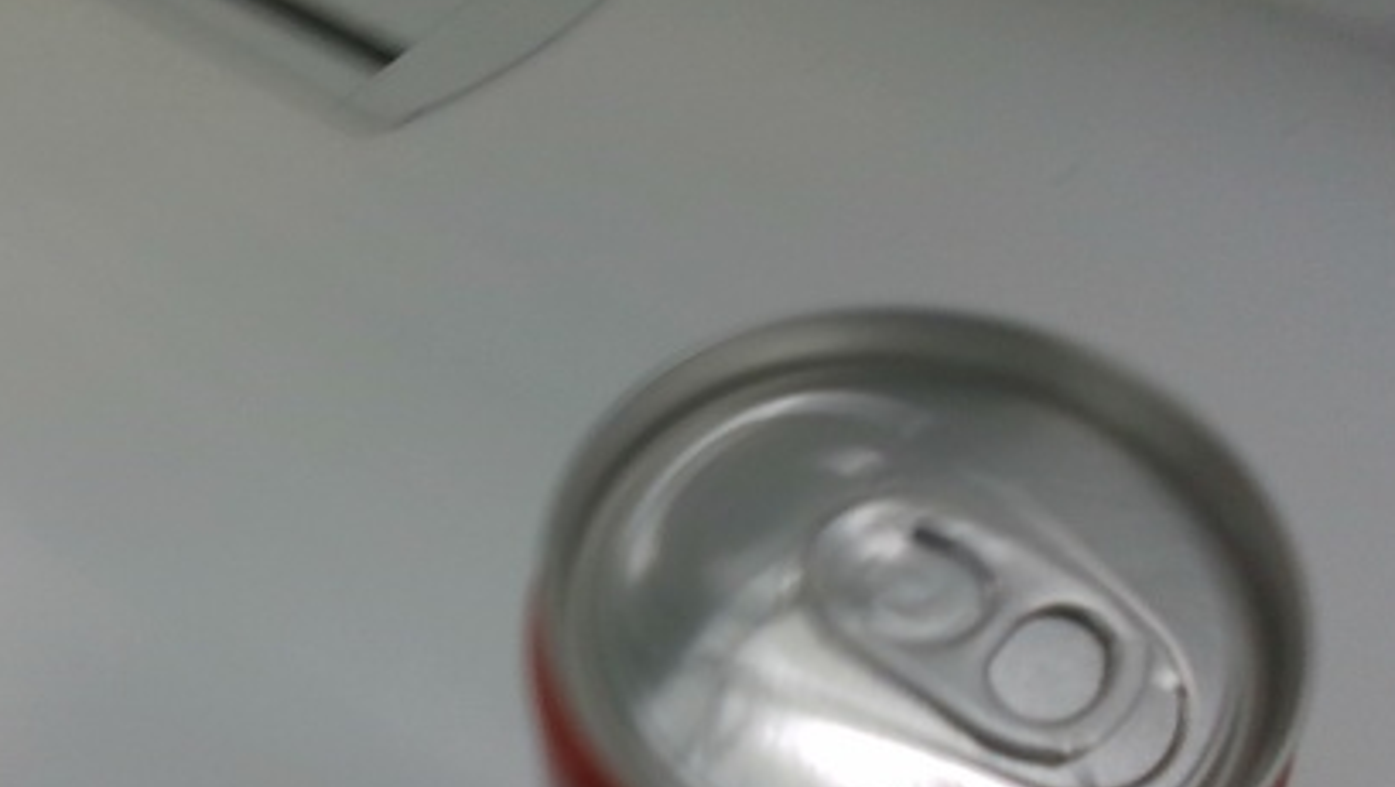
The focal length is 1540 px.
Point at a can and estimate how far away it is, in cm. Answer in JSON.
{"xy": [921, 740], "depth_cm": 14.7}
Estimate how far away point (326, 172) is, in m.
0.341
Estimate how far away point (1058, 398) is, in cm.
17.3
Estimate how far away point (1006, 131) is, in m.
0.345
